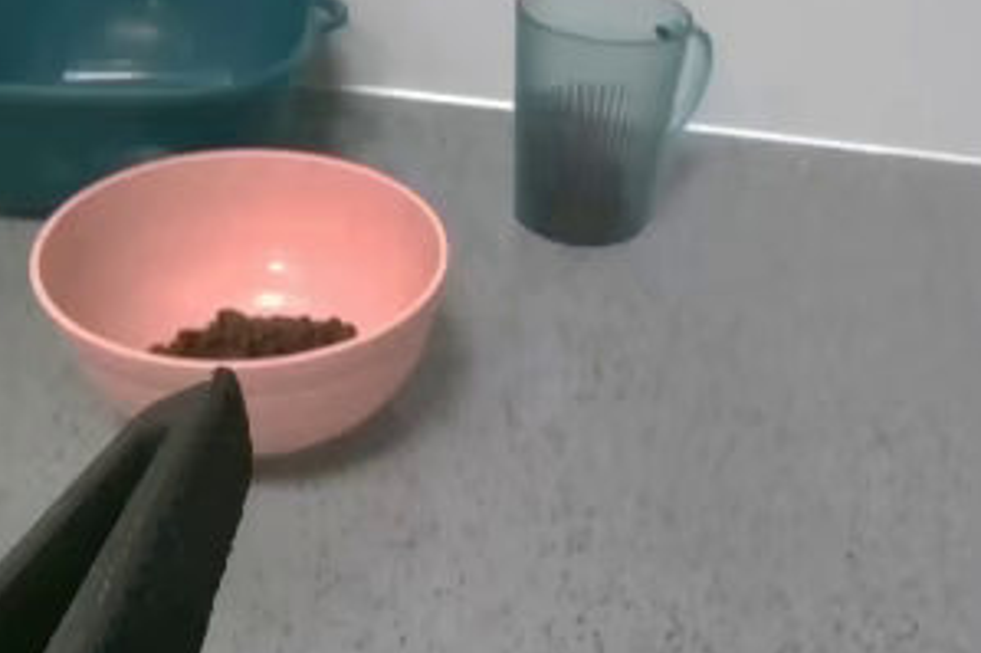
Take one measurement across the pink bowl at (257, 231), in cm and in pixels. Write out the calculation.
Real size ~ 14.9 cm
Opposite edges: (44, 227), (423, 343)
Size in the image = sqrt((423 - 44)**2 + (343 - 227)**2) = 396 px
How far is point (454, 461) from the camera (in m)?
0.418
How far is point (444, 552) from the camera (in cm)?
38.1
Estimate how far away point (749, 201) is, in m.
0.602
